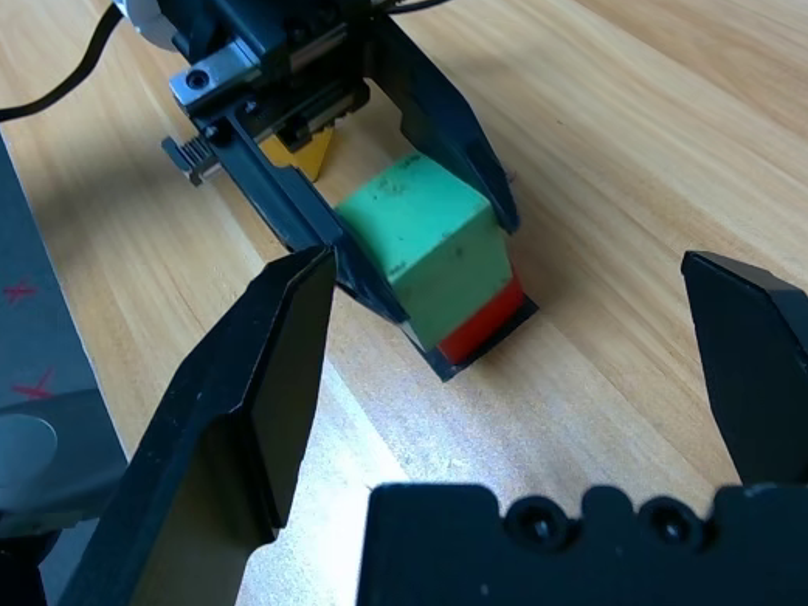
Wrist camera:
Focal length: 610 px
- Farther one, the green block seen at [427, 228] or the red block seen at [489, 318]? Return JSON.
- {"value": "red block"}
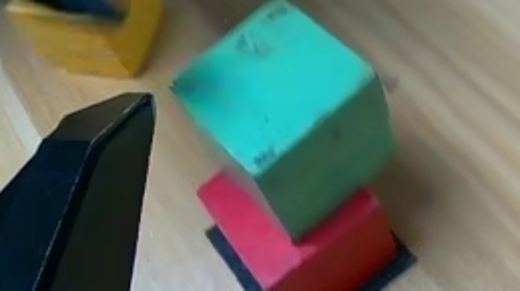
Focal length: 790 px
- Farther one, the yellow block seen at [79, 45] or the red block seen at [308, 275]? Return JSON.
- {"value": "yellow block"}
